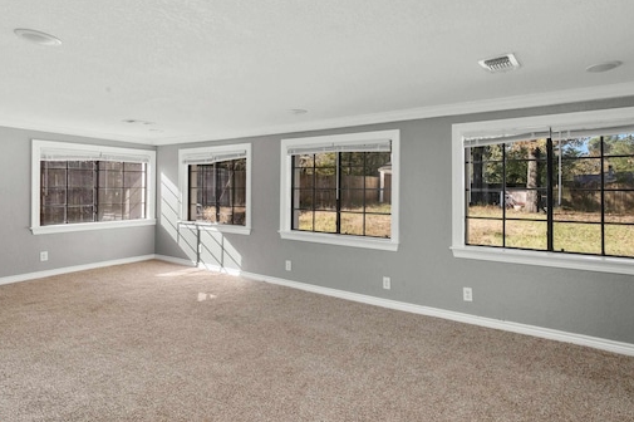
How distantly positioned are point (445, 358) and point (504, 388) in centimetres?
54

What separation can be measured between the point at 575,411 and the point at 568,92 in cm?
251

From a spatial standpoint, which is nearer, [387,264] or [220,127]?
[387,264]

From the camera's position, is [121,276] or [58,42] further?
[121,276]

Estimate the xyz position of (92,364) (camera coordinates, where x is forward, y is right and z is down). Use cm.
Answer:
(307, -170, 117)

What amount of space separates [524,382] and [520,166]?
77.7 inches

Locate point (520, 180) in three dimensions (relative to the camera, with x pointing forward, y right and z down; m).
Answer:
(3.56, 2.03, -0.31)

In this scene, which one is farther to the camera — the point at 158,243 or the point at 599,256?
the point at 158,243

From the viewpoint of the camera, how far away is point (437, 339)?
3.42 m

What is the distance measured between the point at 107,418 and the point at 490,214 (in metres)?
3.51

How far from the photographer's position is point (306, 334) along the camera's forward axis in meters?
3.60

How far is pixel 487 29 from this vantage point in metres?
1.96

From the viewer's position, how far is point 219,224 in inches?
244

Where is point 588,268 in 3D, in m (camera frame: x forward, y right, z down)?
(3.14, 2.39, 0.50)

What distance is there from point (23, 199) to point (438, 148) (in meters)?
5.72

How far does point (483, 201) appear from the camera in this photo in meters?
3.80

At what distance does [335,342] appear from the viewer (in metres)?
3.42

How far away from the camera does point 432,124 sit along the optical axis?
3.95 metres

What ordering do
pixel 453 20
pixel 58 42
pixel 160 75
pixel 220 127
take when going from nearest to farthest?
pixel 453 20 < pixel 58 42 < pixel 160 75 < pixel 220 127

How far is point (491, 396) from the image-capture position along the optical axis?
249 centimetres

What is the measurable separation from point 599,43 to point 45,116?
5784 mm

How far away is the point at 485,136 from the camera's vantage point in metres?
3.63

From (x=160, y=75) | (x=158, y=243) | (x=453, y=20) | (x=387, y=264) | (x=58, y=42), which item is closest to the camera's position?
(x=453, y=20)
